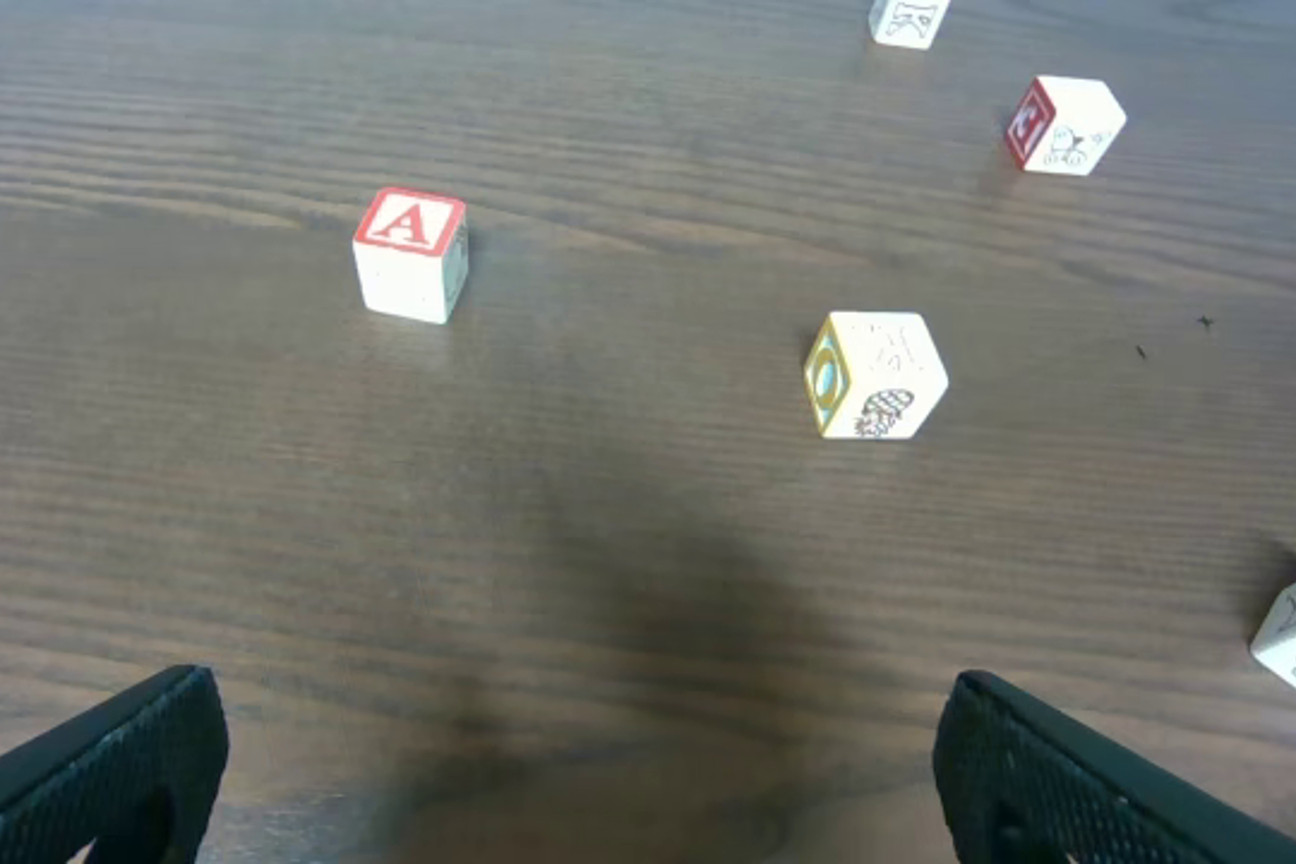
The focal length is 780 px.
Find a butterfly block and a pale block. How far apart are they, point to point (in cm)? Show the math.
Butterfly block: at (1066, 121), depth ≈ 32.6 cm
Pale block: at (874, 375), depth ≈ 23.0 cm
Offset across the image ≈ 16.5 cm
Depth offset = 32.6 - 23.0 = 9.6 cm
Distance = √(offset across the image² + depth offset²) = √(16.5² + 9.6²) = 19.1 cm
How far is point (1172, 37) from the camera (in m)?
0.436
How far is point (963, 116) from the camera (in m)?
0.371
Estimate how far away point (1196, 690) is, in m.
0.211
